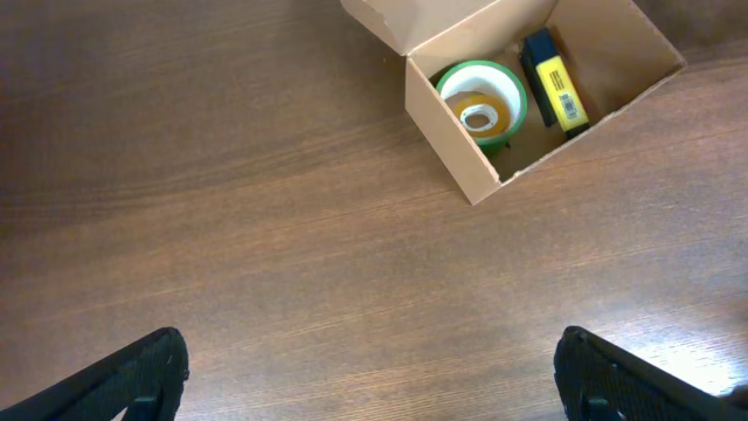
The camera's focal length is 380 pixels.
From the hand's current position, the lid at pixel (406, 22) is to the right.
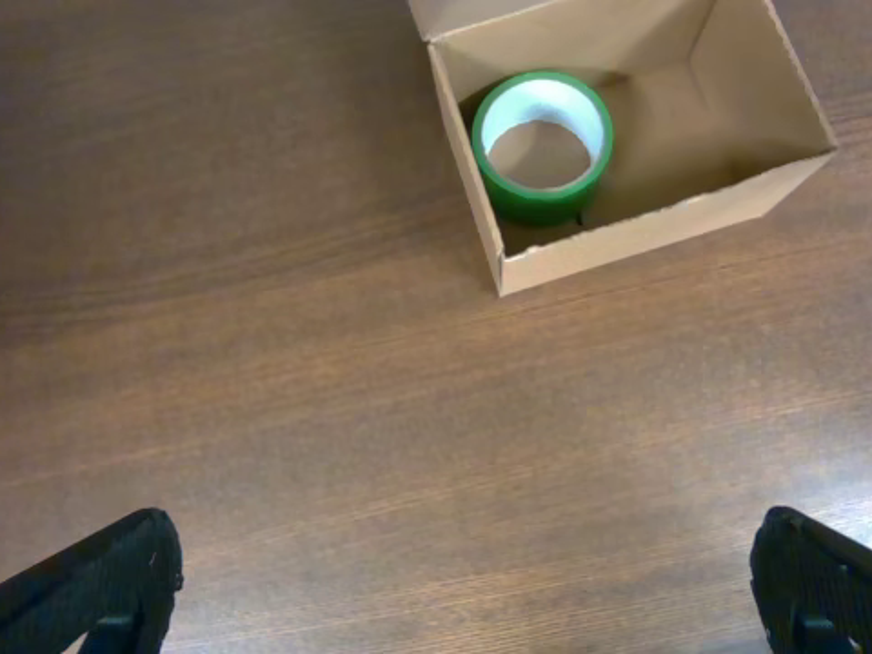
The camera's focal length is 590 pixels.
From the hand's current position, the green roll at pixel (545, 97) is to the right.
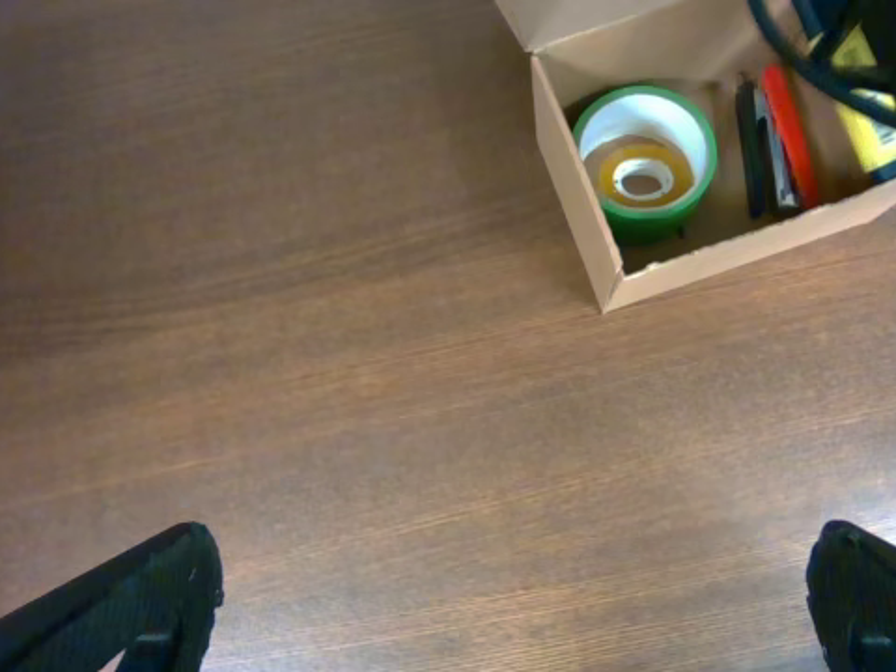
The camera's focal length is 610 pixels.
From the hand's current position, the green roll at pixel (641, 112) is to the right.
